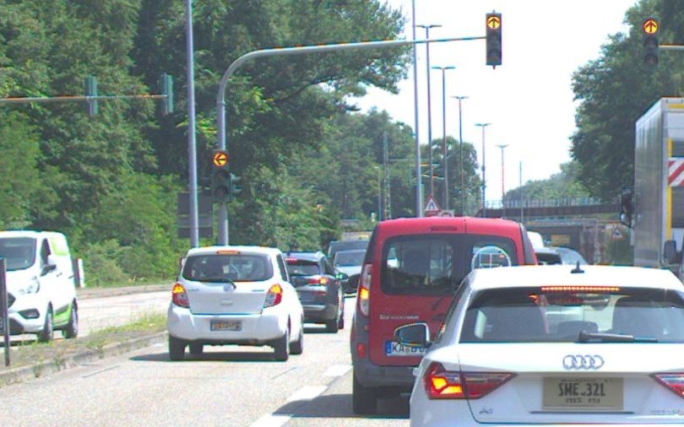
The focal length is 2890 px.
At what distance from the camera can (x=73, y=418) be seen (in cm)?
2460

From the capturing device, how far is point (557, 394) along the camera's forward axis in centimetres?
1408

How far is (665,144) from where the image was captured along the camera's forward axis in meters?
44.4

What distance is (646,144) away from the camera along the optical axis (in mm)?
44454

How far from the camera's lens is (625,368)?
13975mm

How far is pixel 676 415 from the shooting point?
13995mm
